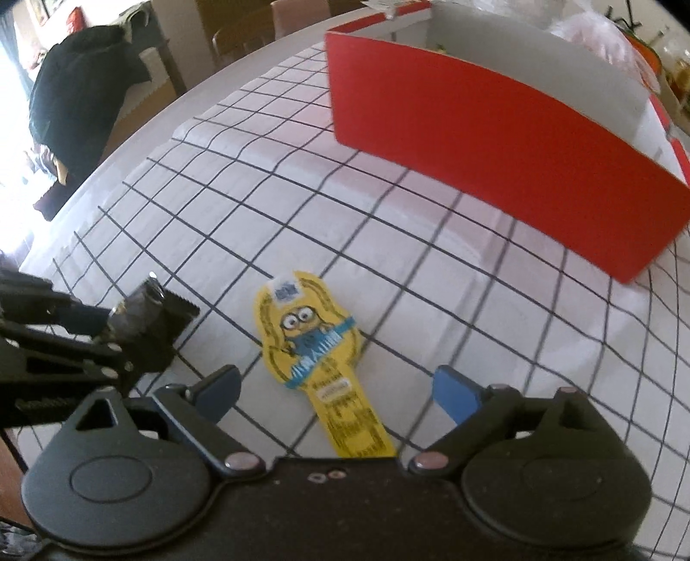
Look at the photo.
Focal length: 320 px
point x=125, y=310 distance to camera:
6in.
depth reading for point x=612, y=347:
6in.
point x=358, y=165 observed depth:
9in.
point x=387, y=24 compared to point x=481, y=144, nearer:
Point x=481, y=144.
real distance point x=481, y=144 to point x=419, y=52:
3in.
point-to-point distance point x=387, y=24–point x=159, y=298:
11in.
